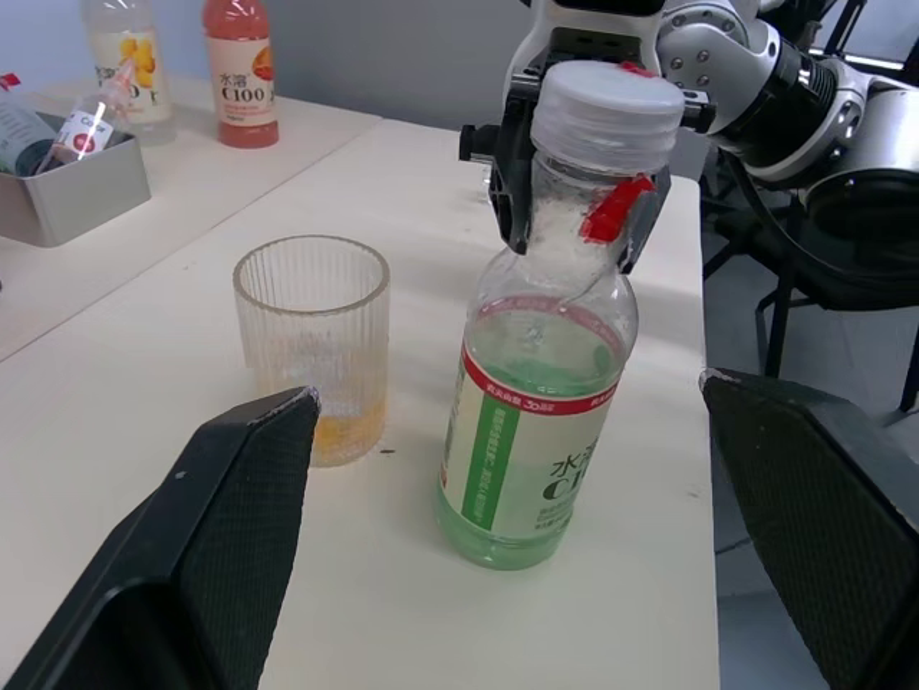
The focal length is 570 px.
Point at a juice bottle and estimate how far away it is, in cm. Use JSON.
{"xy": [247, 114], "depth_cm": 57.6}
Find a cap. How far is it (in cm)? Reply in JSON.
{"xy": [605, 115], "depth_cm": 14.0}
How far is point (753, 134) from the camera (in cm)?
28.4
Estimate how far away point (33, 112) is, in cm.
46.2
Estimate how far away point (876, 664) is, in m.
0.062
